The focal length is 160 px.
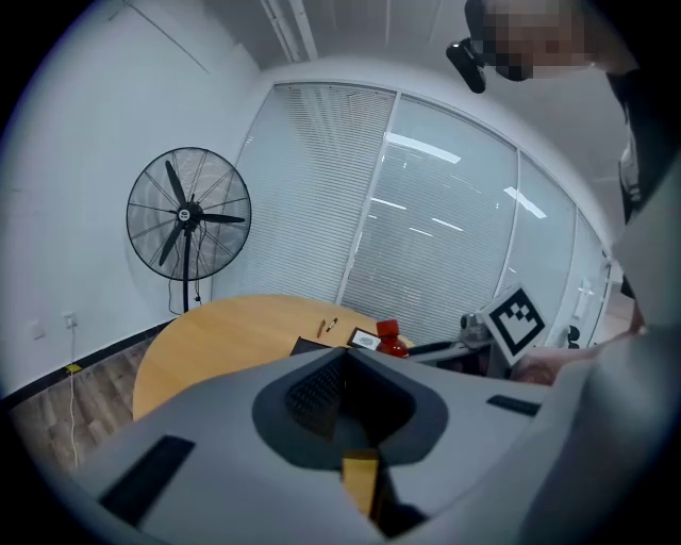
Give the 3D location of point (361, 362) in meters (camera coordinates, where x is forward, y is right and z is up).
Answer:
(0.090, 0.011, -0.056)

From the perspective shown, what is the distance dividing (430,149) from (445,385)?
131.2cm

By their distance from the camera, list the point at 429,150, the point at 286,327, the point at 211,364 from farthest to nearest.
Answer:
the point at 429,150, the point at 286,327, the point at 211,364

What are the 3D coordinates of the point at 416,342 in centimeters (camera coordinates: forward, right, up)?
(102.1, 52.1, -50.2)

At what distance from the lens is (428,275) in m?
0.961

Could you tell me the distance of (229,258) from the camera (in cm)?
88.4

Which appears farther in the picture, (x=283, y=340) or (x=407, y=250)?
(x=407, y=250)

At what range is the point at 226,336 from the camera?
1.333 feet

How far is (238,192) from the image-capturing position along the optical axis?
80.8cm

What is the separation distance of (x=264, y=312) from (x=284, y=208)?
0.719 m

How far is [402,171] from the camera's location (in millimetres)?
903

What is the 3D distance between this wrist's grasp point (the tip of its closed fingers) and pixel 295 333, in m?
0.516

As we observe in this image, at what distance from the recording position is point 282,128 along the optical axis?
3.076ft

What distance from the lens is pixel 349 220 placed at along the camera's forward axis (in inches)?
38.72

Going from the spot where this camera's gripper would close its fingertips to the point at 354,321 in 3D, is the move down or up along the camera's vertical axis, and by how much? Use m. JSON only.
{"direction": "down", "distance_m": 0.211}

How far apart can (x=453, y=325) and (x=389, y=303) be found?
510 mm

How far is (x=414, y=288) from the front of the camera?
0.982 metres

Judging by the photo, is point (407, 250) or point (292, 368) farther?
point (407, 250)

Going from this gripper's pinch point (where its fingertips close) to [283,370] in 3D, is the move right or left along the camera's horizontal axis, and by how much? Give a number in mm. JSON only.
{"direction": "left", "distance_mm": 38}

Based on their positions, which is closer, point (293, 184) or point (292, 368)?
point (292, 368)

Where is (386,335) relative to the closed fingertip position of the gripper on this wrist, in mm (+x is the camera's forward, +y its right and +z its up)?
(93, 51, -34)

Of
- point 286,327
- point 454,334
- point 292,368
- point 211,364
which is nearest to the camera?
point 292,368

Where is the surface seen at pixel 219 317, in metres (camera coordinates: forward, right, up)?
(0.478, -0.437, -0.166)

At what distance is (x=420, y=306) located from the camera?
0.989m

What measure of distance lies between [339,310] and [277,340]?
467mm

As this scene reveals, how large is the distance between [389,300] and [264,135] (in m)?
1.552

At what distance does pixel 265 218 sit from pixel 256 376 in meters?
1.174
